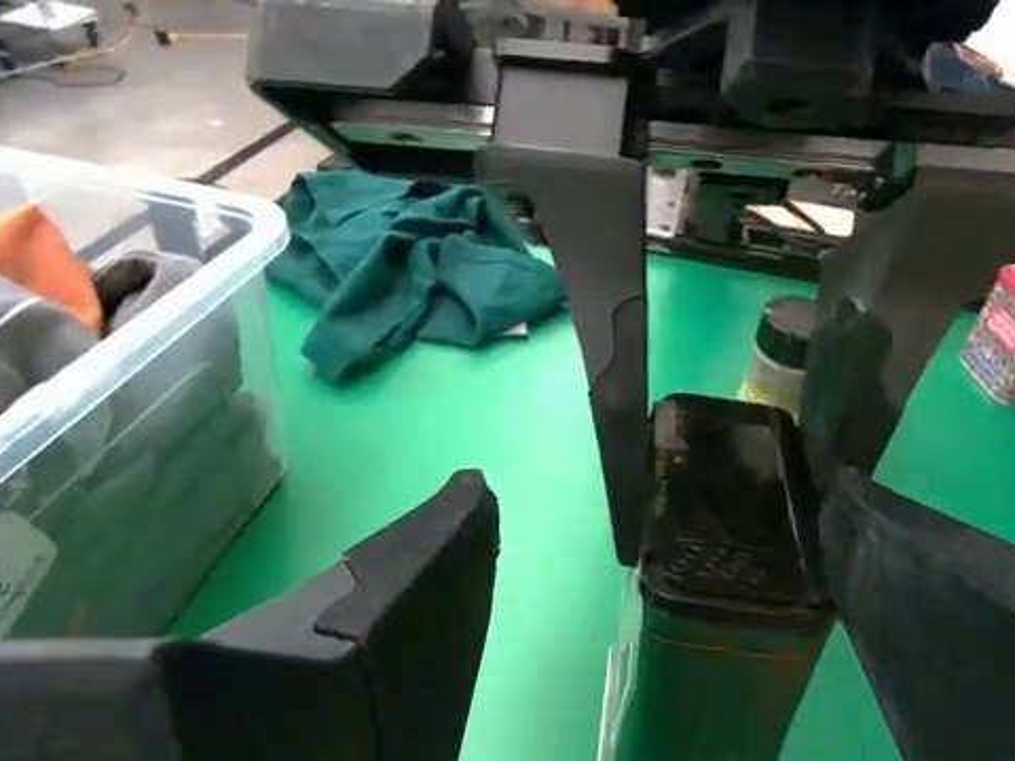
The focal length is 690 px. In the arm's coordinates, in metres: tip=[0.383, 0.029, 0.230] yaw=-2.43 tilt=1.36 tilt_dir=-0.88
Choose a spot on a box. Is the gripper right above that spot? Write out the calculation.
Box: at (726, 518)
Where the gripper would land: (652, 532)
Offset right in the image ≈ 0.013 m
Offset up in the image ≈ 0.005 m
Image right, in the arm's axes = (cos(yaw), sin(yaw)) = (cos(-2.43), sin(-2.43)) = (-0.757, -0.653)
Image up, in the arm's axes = (-sin(yaw), cos(yaw)) = (0.653, -0.757)
Move = offset right × image right + offset up × image up = 0.013 × (-0.757, -0.653) + 0.005 × (0.653, -0.757) = (-0.007, -0.012) m
Goal = tip + move = (0.383, 0.029) + (-0.007, -0.012) = (0.376, 0.017) m
Length of the move = √((-0.007)² + (-0.012)²) = 0.014 m
Lined up (within 0.02 m)? 0.014 < 0.02, so yes
